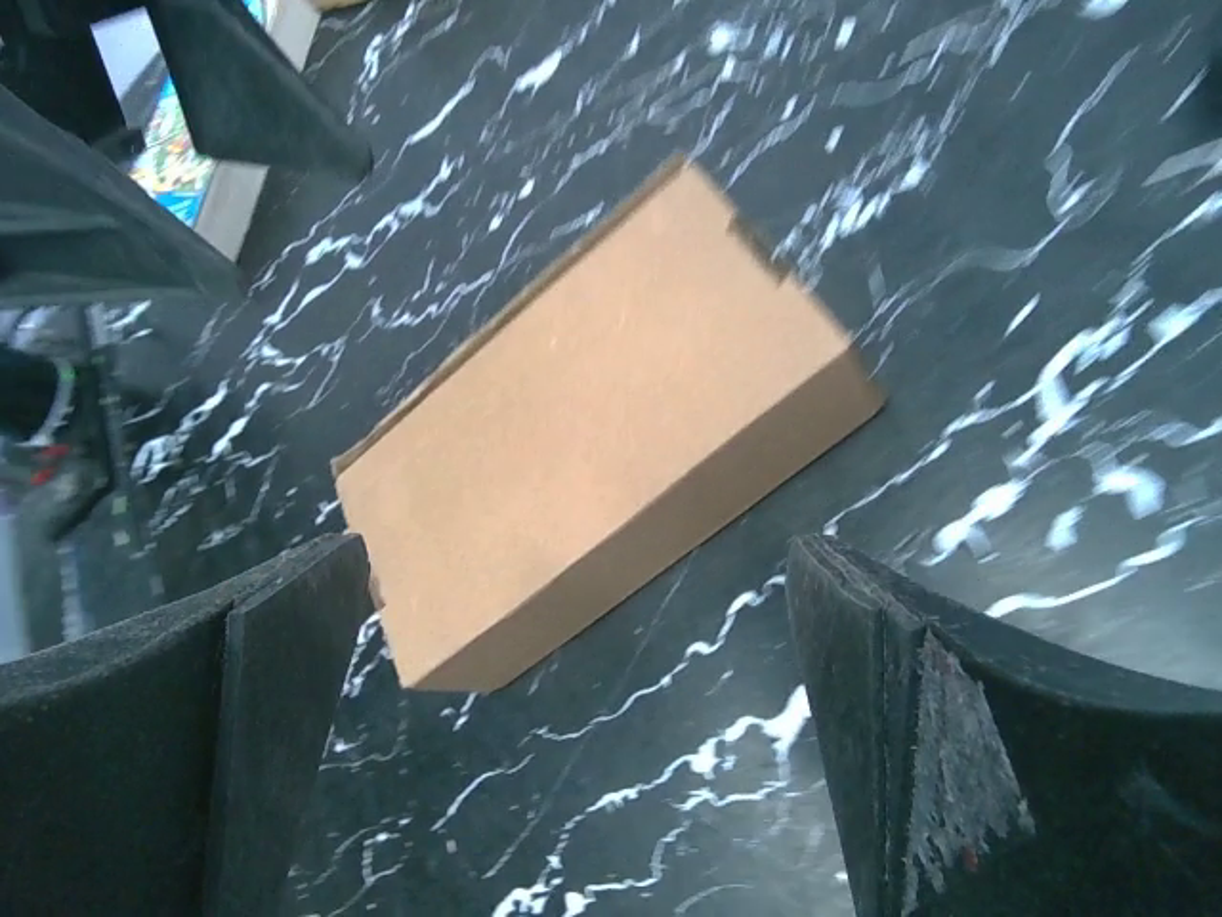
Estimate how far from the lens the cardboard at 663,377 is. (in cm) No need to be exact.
24 cm
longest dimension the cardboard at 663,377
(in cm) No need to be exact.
17 cm
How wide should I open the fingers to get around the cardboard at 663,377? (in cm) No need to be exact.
11 cm
